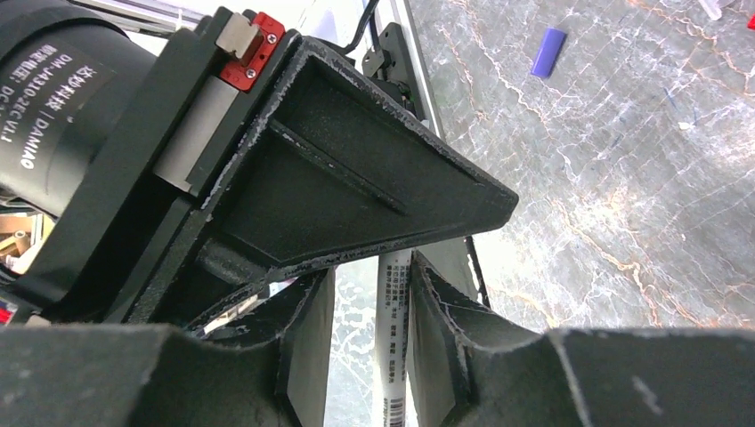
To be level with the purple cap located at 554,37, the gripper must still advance 17.3 centimetres.
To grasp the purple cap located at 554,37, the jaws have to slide right.
